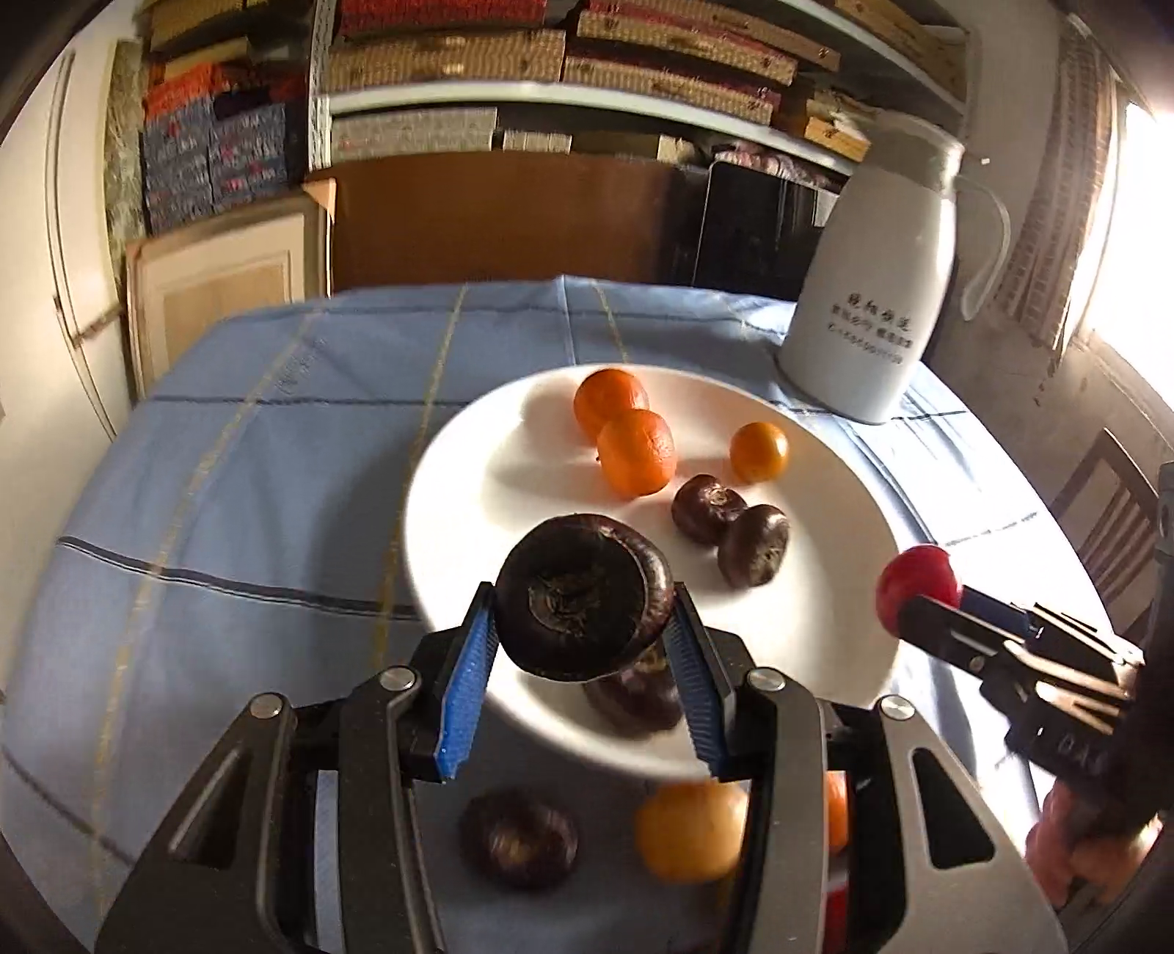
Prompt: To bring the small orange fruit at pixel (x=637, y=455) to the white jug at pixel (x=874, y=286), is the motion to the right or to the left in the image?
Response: right

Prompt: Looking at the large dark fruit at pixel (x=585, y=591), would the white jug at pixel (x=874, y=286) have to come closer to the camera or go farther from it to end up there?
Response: closer

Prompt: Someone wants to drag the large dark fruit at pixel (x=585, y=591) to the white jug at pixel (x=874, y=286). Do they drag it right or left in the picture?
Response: right

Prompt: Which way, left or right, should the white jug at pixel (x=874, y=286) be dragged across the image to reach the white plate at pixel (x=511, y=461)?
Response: left

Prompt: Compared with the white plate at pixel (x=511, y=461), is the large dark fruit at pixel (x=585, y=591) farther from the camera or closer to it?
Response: closer

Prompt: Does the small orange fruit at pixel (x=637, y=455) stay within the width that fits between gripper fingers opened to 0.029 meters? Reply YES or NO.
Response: NO

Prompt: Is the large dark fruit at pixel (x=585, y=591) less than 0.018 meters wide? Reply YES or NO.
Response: NO

